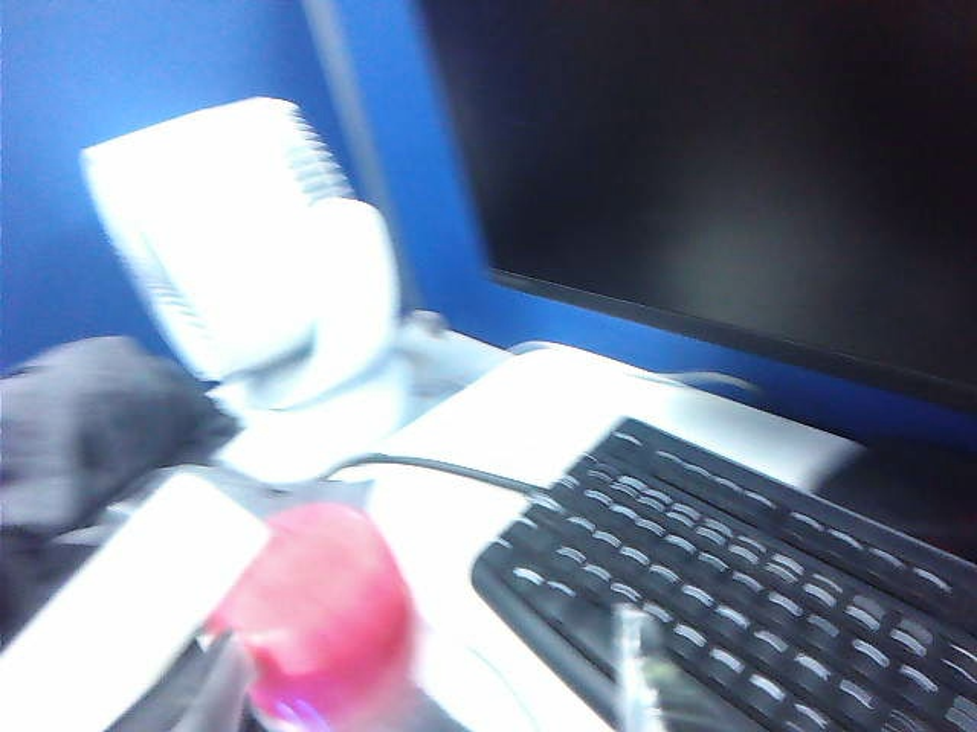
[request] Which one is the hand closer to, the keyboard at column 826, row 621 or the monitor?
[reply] monitor
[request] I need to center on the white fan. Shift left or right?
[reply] left
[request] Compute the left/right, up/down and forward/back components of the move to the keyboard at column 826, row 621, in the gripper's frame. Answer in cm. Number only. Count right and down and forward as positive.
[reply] [14.9, 17.2, 14.1]
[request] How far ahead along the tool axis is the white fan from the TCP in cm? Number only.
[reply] 38.2
